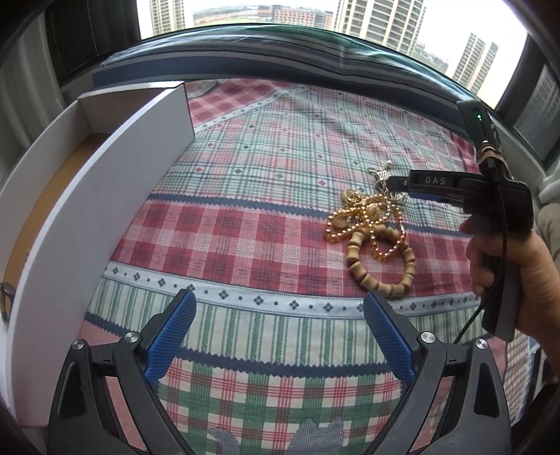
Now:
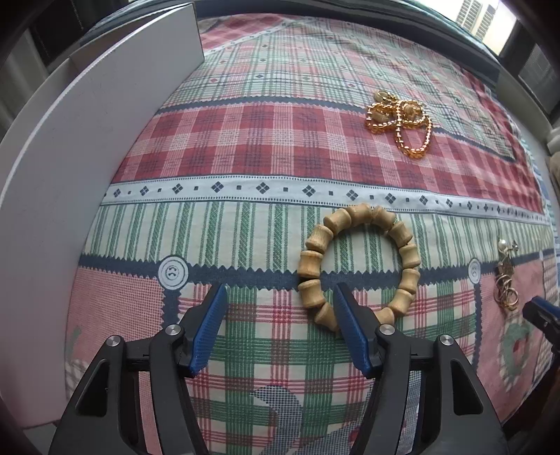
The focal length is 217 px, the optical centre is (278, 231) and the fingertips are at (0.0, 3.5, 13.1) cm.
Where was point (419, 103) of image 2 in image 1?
[386, 198]
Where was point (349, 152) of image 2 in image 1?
[300, 264]
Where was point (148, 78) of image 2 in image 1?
[140, 168]
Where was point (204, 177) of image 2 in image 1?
[181, 277]
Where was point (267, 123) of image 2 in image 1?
[235, 231]
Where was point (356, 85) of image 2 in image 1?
[327, 181]
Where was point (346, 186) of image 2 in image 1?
[290, 297]
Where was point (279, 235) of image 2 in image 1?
[231, 332]
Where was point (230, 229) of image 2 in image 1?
[197, 324]
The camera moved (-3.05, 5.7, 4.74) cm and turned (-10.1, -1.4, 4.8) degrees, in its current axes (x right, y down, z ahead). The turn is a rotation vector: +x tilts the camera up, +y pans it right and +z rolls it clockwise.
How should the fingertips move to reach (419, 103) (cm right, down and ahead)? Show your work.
Match in image 1: (386, 198)
Lens distortion: too large to triangulate
Depth ≈ 18.1 cm
Right of the camera ≈ 16.6 cm
Down from the camera ≈ -15.1 cm
From the fingertips = (right, down, depth) - fingertips = (16.6, -15.1, 18.1) - (0.0, 3.5, 13.1) = (16.6, -18.6, 5.0) cm
Between the fingers? no
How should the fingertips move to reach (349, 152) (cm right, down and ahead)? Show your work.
Match in image 1: (300, 264)
Lens distortion: too large to triangulate
Depth ≈ 16.0 cm
Right of the camera ≈ 5.8 cm
Down from the camera ≈ -6.4 cm
From the fingertips = (right, down, depth) - fingertips = (5.8, -6.4, 16.0) - (0.0, 3.5, 13.1) = (5.8, -9.9, 2.9) cm
Between the fingers? no
